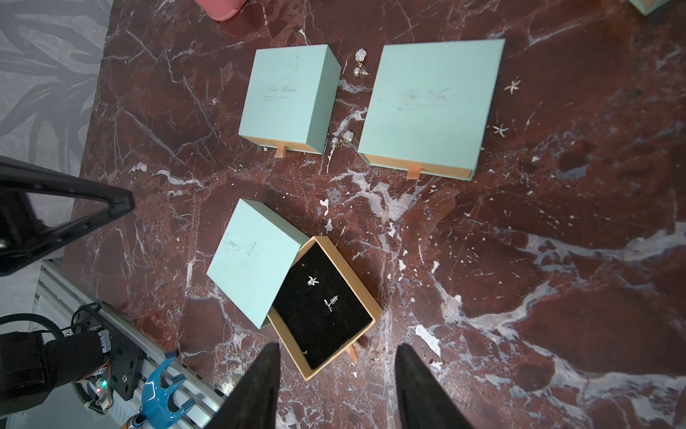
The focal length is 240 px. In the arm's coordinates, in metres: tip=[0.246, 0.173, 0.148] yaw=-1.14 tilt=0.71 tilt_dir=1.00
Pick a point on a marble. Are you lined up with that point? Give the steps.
Marble: at (522, 271)
Going straight down, the gripper lands at: (401, 292)
Error right in the picture ≈ 0.093 m
Error up in the picture ≈ 0.022 m
Picture right, in the arm's axes = (cos(yaw), sin(yaw)) = (cos(-1.14), sin(-1.14)) = (0.418, -0.909)
Picture up, in the arm's axes = (-sin(yaw), cos(yaw)) = (0.909, 0.418)
Move = error right × picture right + error up × picture up = 0.093 × (0.418, -0.909) + 0.022 × (0.909, 0.418) = (0.059, -0.075) m
Goal = tip + move = (0.246, 0.173) + (0.059, -0.075) = (0.305, 0.098) m
Length of the move = √(0.059² + (-0.075)²) = 0.095 m
Lined up (within 0.02 m)? 0.095 ≥ 0.02, so no
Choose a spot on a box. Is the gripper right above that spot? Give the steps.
Box: at (434, 84)
Going straight down, the gripper lands at: (401, 292)
Error right in the picture ≈ 0.036 m
Error up in the picture ≈ 0.157 m
Picture right, in the arm's axes = (cos(yaw), sin(yaw)) = (cos(-1.14), sin(-1.14)) = (0.418, -0.909)
Picture up, in the arm's axes = (-sin(yaw), cos(yaw)) = (0.909, 0.418)
Move = error right × picture right + error up × picture up = 0.036 × (0.418, -0.909) + 0.157 × (0.909, 0.418) = (0.158, 0.033) m
Goal = tip + move = (0.246, 0.173) + (0.158, 0.033) = (0.404, 0.206) m
Length of the move = √(0.158² + 0.033²) = 0.161 m
Lined up (within 0.02 m)? 0.161 ≥ 0.02, so no
